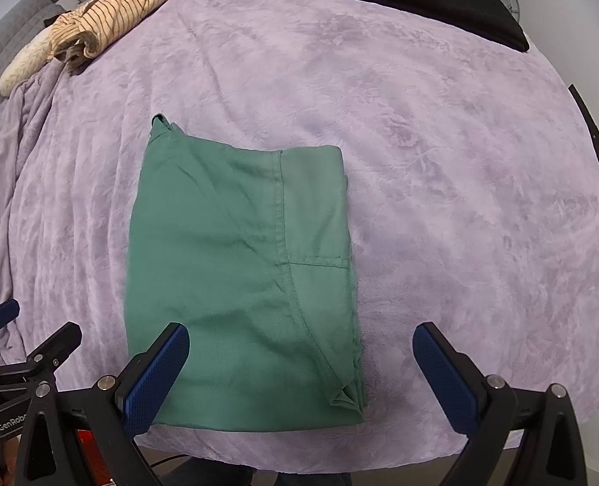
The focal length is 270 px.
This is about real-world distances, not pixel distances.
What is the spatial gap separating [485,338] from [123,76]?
744 mm

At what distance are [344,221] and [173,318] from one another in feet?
0.59

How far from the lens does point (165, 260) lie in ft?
0.77

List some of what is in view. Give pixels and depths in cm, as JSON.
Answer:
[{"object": "lilac blanket", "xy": [458, 196], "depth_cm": 26.0}]

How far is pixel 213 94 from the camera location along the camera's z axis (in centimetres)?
32.2

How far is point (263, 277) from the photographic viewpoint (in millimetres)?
226

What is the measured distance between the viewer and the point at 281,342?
0.21 m

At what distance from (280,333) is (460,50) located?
522 millimetres

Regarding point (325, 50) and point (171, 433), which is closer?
point (171, 433)

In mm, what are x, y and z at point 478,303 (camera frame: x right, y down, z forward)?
(182, 61, 220)

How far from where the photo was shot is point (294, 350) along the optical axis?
21.0 cm

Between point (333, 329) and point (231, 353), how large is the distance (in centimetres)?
9.2

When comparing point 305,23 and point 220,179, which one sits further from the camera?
point 305,23

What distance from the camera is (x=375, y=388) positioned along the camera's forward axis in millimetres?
214

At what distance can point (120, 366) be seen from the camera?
245mm

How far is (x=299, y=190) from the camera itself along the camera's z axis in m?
0.24

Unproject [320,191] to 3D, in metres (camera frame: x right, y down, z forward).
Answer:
(0.019, -0.047, 0.238)
